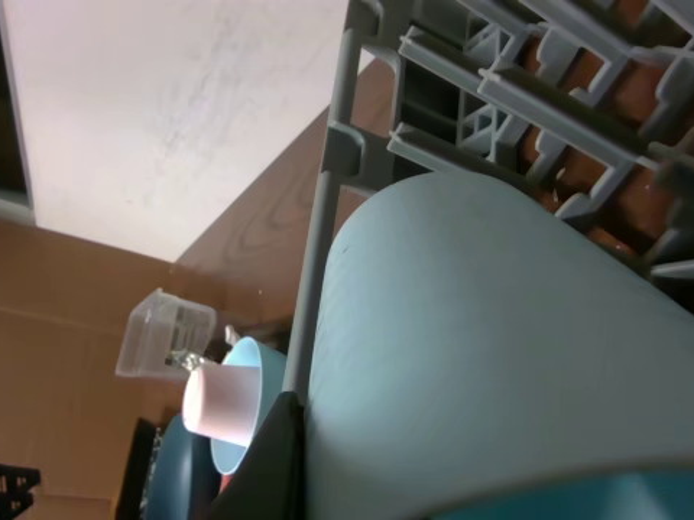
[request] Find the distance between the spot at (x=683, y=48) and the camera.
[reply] It's roughly 190 millimetres from the lens.
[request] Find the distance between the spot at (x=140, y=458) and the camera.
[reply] It's roughly 842 millimetres from the lens.
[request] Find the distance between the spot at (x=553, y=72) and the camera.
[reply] It's roughly 252 millimetres from the lens.
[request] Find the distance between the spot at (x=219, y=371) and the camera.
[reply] It's roughly 397 millimetres from the lens.
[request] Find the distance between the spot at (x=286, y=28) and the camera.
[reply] It's roughly 441 millimetres from the lens.
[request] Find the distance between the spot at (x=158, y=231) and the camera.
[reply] It's roughly 1029 millimetres from the lens.
